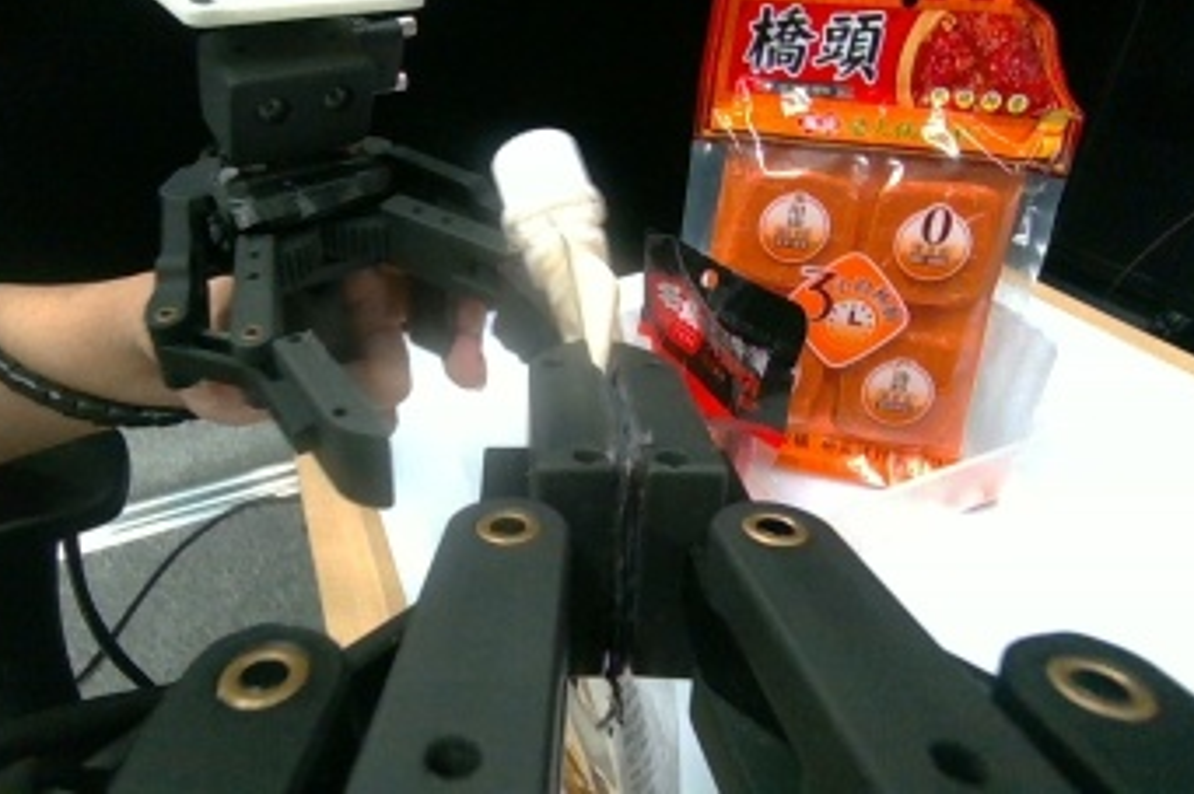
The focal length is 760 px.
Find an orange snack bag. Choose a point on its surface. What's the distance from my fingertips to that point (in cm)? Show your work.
Where the fingertips would meet: pixel (580, 417), depth ~ 11.2 cm
Orange snack bag: pixel (891, 113), depth ~ 38.3 cm
Forward = object depth - fingertip depth = 38.3 - 11.2 = 27.1 cm
Right of the fingertips ~ 17.9 cm
Down from the fingertips ~ -13.8 cm
Straight-line distance = sqrt(forward**2 + right**2 + down**2) = sqrt(27.1**2 + 17.9**2 + (-13.8)**2) = 35.3 cm
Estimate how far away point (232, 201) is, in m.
0.215
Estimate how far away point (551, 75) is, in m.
1.031
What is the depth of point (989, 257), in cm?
38.2
